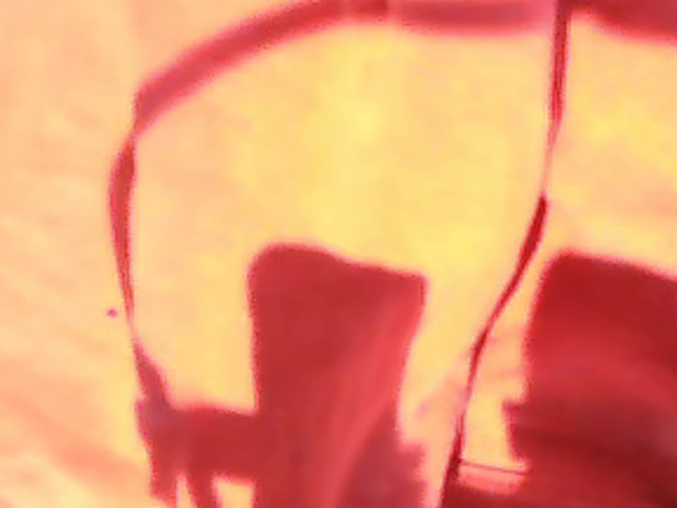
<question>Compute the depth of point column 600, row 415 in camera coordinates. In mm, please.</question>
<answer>Approximately 128 mm.</answer>
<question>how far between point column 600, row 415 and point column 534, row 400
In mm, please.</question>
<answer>Approximately 9 mm.</answer>
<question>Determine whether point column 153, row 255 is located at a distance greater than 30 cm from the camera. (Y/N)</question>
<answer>N.</answer>
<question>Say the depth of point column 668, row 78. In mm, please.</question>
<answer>Approximately 118 mm.</answer>
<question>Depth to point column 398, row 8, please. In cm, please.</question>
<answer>Approximately 13.1 cm.</answer>
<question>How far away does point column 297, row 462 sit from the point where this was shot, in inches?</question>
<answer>Approximately 5.9 in.</answer>
